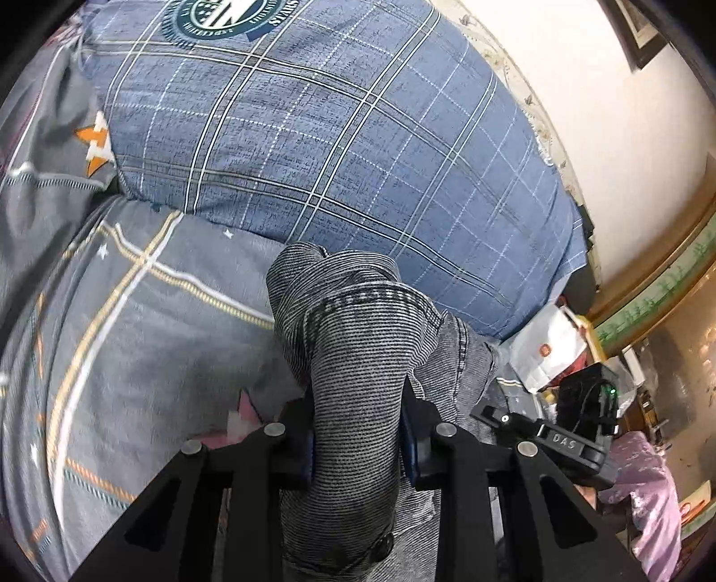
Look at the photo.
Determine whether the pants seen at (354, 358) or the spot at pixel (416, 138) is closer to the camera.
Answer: The pants seen at (354, 358), by the look of it.
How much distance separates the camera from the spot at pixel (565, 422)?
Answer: Roughly 20.3 centimetres from the viewpoint.
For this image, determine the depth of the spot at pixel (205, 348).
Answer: It's roughly 21.4 centimetres from the lens.
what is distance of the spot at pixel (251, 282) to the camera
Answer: Depth: 29.7 centimetres.
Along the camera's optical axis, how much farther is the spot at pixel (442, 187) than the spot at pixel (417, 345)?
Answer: Just about 28.2 centimetres.
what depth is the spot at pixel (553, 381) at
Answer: I'd say 63.4 centimetres.
